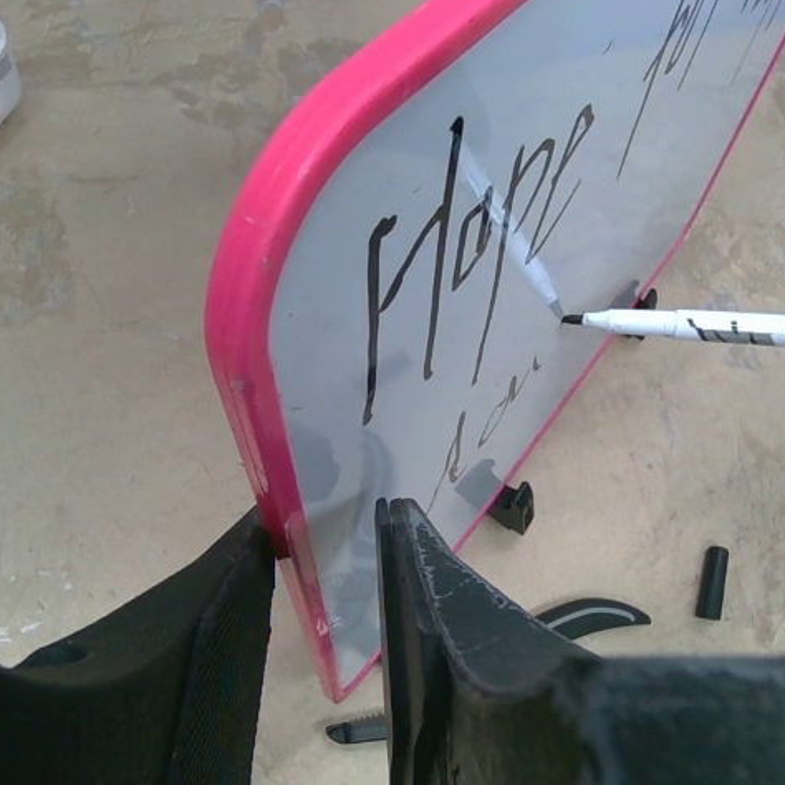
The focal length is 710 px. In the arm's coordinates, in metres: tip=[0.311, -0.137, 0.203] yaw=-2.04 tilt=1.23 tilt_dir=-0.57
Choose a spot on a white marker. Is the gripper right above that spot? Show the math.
White marker: pixel (688, 325)
Where the gripper would land: (337, 510)
Offset right in the picture ≈ 0.119 m
Offset up in the picture ≈ 0.072 m
Picture right, in the arm's axes = (cos(yaw), sin(yaw)) = (cos(-2.04), sin(-2.04)) = (-0.452, -0.892)
Picture up, in the arm's axes = (-sin(yaw), cos(yaw)) = (0.892, -0.452)
Move = offset right × picture right + offset up × picture up = 0.119 × (-0.452, -0.892) + 0.072 × (0.892, -0.452) = (0.010, -0.139) m
Target = tip + move = (0.311, -0.137) + (0.010, -0.139) = (0.321, -0.276) m
Distance to move = √(0.010² + (-0.139)²) = 0.139 m
Lined up (within 0.02 m)? 0.139 ≥ 0.02, so no
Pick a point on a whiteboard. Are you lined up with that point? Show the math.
Whiteboard: pixel (479, 181)
Where the gripper would land: (337, 510)
Offset right in the picture ≈ 0.009 m
Offset up in the picture ≈ 0.042 m
Picture right, in the arm's axes = (cos(yaw), sin(yaw)) = (cos(-2.04), sin(-2.04)) = (-0.452, -0.892)
Picture up, in the arm's axes = (-sin(yaw), cos(yaw)) = (0.892, -0.452)
Move = offset right × picture right + offset up × picture up = 0.009 × (-0.452, -0.892) + 0.042 × (0.892, -0.452) = (0.033, -0.027) m
Target = tip + move = (0.311, -0.137) + (0.033, -0.027) = (0.344, -0.164) m
Distance to move = √(0.033² + (-0.027)²) = 0.043 m
Lined up (within 0.02 m)? 0.043 ≥ 0.02, so no
